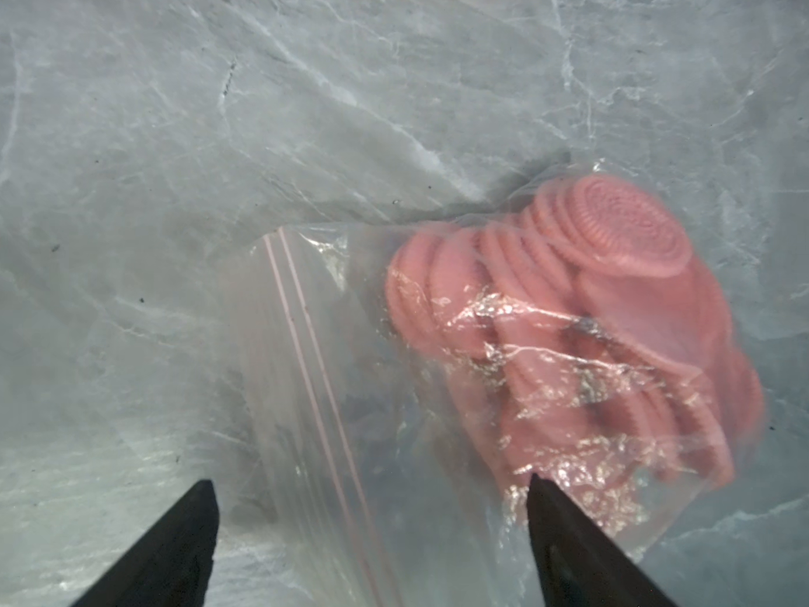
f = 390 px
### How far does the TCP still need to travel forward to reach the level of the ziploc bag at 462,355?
1.6 inches

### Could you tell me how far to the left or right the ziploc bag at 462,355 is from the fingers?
1.1 inches right

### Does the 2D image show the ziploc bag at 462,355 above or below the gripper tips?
above

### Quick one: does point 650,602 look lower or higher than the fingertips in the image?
lower

